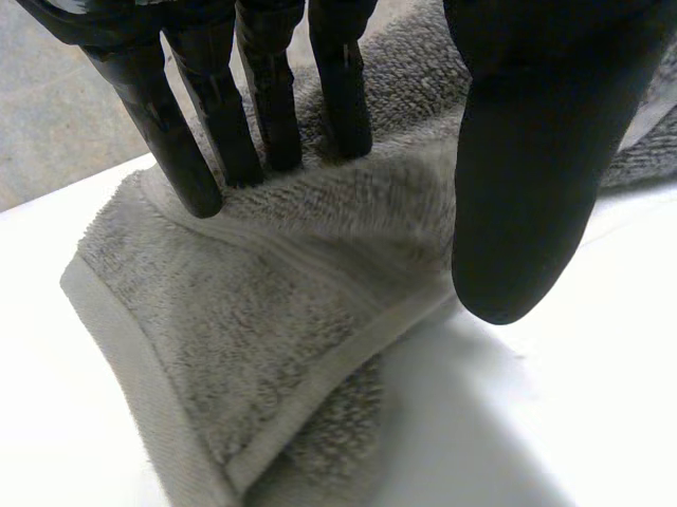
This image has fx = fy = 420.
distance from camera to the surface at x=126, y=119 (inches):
21.9
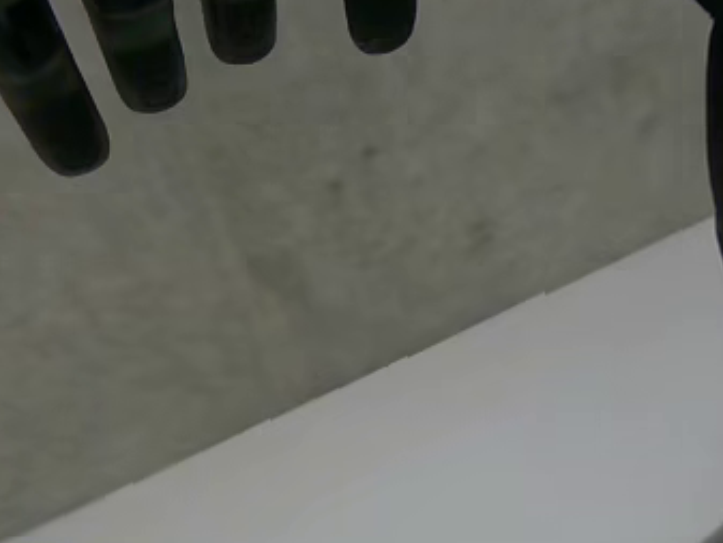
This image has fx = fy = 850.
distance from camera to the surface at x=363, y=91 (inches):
25.6
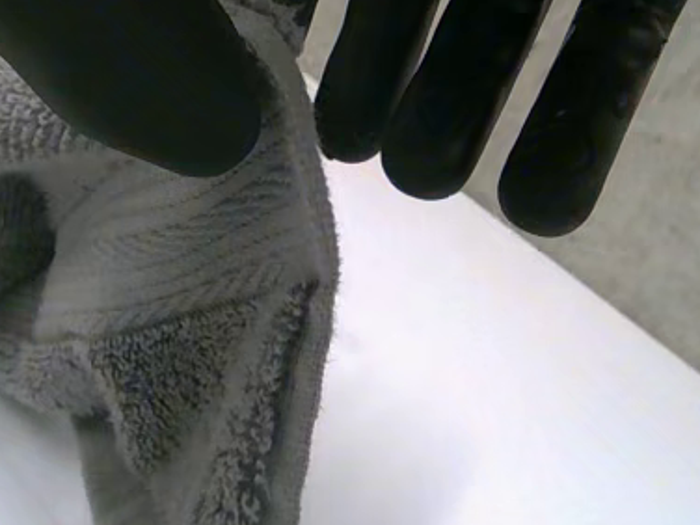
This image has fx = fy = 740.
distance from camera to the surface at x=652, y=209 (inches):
25.3
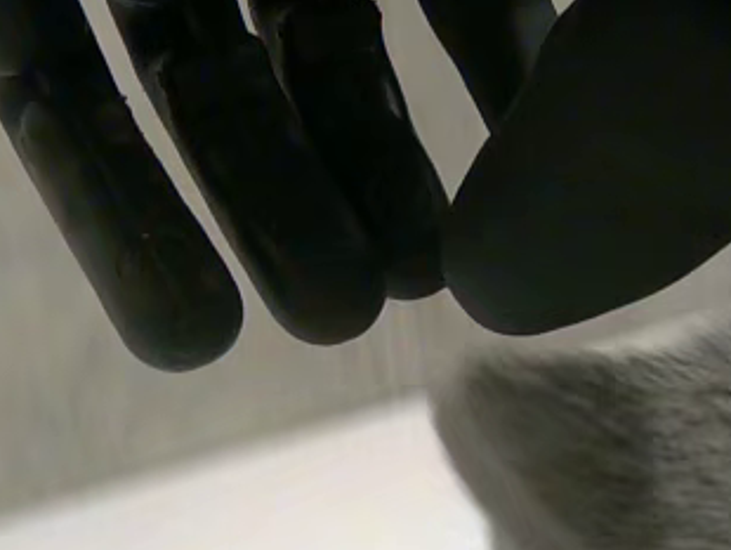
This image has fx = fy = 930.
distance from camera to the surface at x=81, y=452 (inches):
26.1
